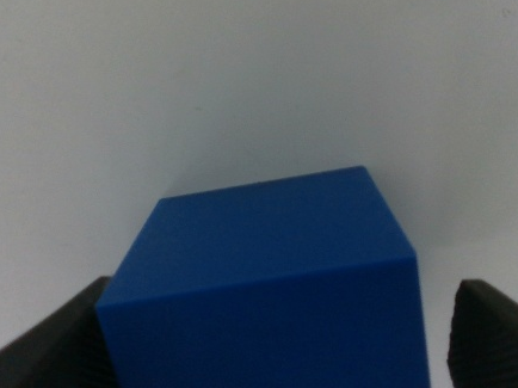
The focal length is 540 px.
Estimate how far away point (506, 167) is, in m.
0.14
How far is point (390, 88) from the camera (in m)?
0.13
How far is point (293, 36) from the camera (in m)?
0.13
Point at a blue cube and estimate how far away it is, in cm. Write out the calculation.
Location: (260, 296)
Edges: (96, 306), (417, 274)
Size in pixels = sqrt((417 - 96)^2 + (306 - 274)^2) = 323 px
Physical size: about 5.6 cm
Depth = focal length * physical size / size in pixels = 540 * 5.6 / 323 = 9.4 cm
